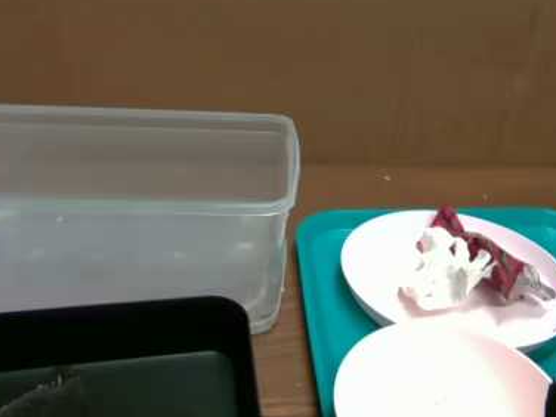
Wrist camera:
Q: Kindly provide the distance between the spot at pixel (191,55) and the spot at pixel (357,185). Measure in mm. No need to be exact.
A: 241 millimeters
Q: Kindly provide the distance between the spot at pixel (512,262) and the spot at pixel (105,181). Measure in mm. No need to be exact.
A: 363 millimeters
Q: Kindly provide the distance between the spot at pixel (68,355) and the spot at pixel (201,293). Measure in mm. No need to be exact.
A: 91 millimeters
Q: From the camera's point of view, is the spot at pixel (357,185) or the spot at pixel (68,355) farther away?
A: the spot at pixel (357,185)
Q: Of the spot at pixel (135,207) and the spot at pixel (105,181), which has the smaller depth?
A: the spot at pixel (135,207)
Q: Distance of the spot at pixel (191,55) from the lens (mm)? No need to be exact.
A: 558 millimeters
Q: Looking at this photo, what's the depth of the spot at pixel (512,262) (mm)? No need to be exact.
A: 327 millimeters
